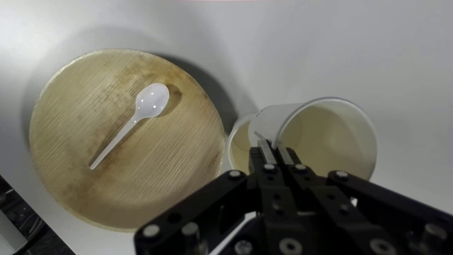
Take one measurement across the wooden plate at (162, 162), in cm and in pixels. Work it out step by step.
Real size ≈ 24.4 cm
Edges: (43, 184), (198, 83)
Size in the image = √((198 − 43)² + (184 − 83)²) = 185 px
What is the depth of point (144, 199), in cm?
36.2
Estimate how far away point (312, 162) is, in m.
0.234
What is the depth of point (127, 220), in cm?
34.7
